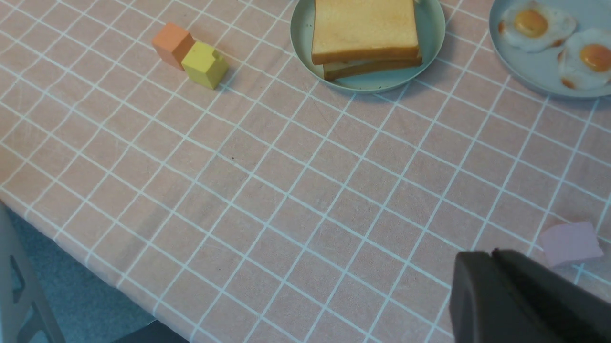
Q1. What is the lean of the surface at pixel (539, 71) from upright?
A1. 89°.

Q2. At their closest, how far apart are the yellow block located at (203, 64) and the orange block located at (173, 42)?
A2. 1 cm.

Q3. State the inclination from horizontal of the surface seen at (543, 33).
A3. 7°.

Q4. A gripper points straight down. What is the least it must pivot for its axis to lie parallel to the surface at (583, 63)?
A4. 85°.

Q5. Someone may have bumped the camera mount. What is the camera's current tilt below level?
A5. 66°.

